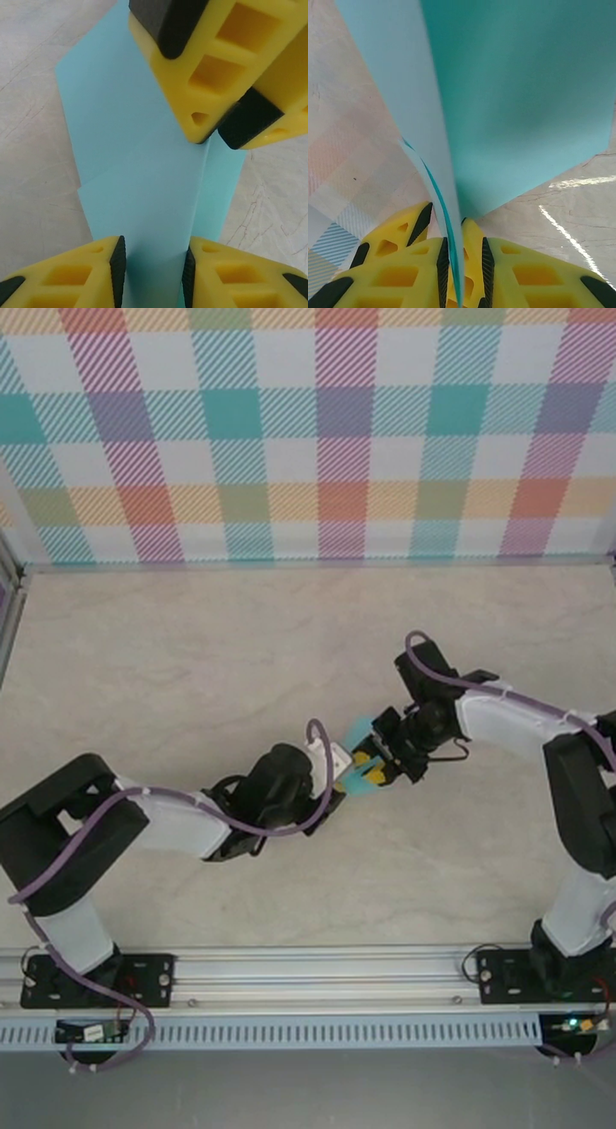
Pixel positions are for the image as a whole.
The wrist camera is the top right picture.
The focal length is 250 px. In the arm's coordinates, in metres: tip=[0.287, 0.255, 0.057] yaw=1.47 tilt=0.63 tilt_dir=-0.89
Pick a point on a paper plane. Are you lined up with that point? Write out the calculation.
Paper plane: pixel (534, 96)
Going straight down, the gripper lands at: (507, 165)
Error right in the image ≈ 0.004 m
Error up in the image ≈ 0.040 m
Image right, in the arm's axes = (cos(yaw), sin(yaw)) = (cos(1.47), sin(1.47)) = (0.101, 0.995)
Image up, in the arm's axes = (-sin(yaw), cos(yaw)) = (-0.995, 0.101)
Move = error right · image right + error up · image up = 0.004 · (0.101, 0.995) + 0.040 · (-0.995, 0.101) = (-0.039, 0.008) m
New position = tip + move = (0.287, 0.255) + (-0.039, 0.008) = (0.248, 0.263) m
Distance to move = √((-0.039)² + 0.008²) = 0.040 m
Lined up (within 0.02 m)? 0.040 ≥ 0.02, so no
